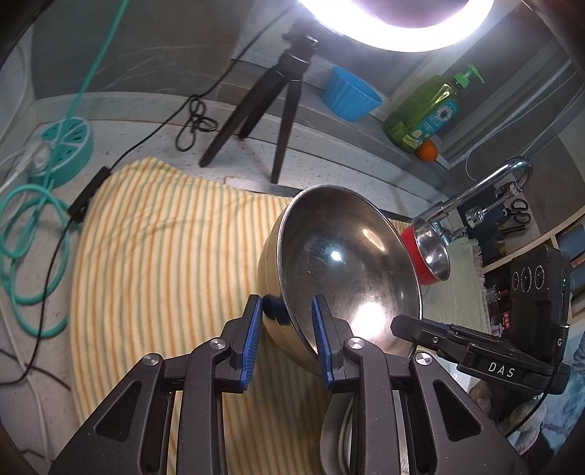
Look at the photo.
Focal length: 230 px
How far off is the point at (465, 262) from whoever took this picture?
47.0 centimeters
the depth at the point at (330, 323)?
9.3 centimeters
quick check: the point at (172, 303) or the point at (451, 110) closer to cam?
the point at (172, 303)
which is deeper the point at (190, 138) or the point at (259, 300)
the point at (190, 138)
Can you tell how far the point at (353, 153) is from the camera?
38.8 centimeters
